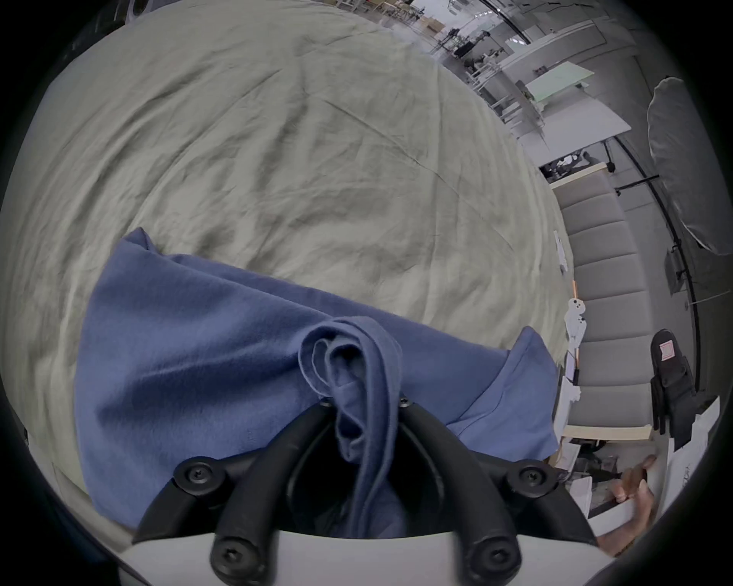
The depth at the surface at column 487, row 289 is 22cm.
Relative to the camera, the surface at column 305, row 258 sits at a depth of 12cm.
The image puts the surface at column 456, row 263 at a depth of 19cm.
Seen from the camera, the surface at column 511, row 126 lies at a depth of 231cm.
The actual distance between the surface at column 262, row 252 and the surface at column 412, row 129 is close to 22cm.
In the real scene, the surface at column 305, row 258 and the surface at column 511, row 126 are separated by 423cm, point to point.
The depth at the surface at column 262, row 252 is 11cm.
